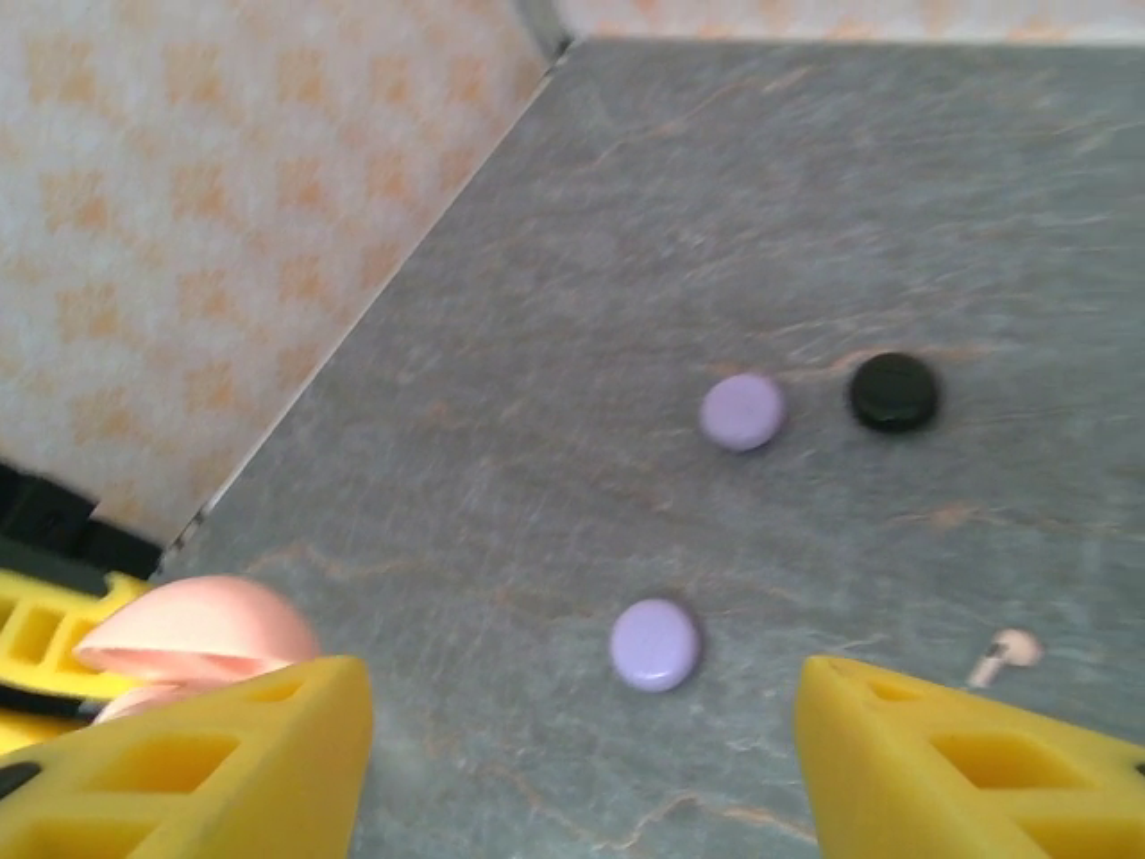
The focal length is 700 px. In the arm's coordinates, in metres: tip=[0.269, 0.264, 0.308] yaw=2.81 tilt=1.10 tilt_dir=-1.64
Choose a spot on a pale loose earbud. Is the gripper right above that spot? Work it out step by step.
Pale loose earbud: pixel (1006, 657)
Spot straight below the gripper: (876, 823)
Offset right in the image ≈ 0.071 m
Offset up in the image ≈ 0.064 m
Image right, in the arm's axes = (cos(yaw), sin(yaw)) = (cos(2.81), sin(2.81)) = (-0.946, 0.326)
Image up, in the arm's axes = (-sin(yaw), cos(yaw)) = (-0.326, -0.946)
Move = offset right * image right + offset up * image up = 0.071 * (-0.946, 0.326) + 0.064 * (-0.326, -0.946) = (-0.088, -0.037) m
Target = tip + move = (0.269, 0.264) + (-0.088, -0.037) = (0.181, 0.227) m
Distance to move = sqrt((-0.088)^2 + (-0.037)^2) = 0.095 m
Lined up (within 0.02 m)? 0.095 >= 0.02, so no
